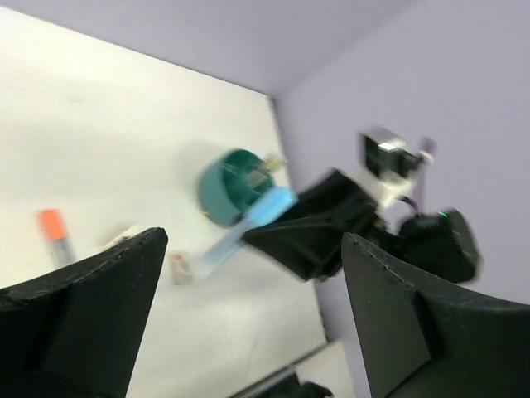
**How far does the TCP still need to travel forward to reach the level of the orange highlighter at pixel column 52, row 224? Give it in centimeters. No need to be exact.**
18

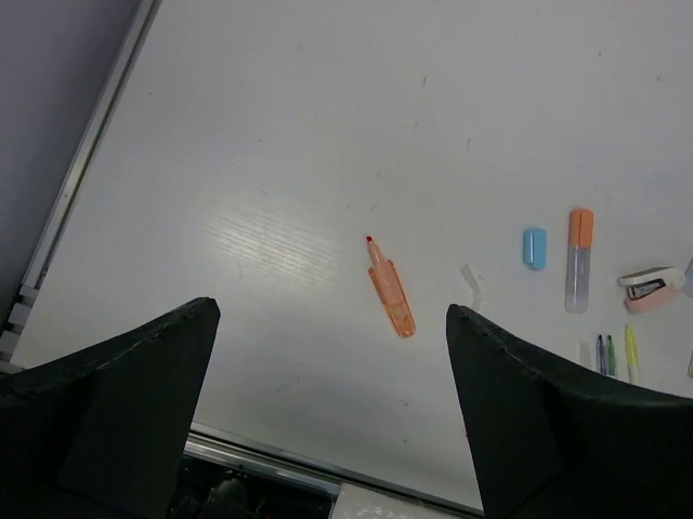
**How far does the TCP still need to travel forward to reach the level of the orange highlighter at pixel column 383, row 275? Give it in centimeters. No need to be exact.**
20

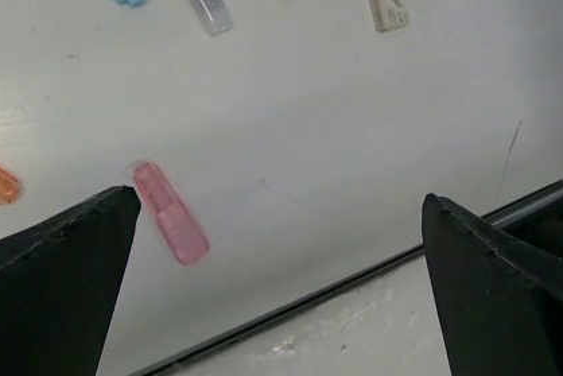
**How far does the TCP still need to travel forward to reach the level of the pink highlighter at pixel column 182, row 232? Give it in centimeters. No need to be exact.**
12

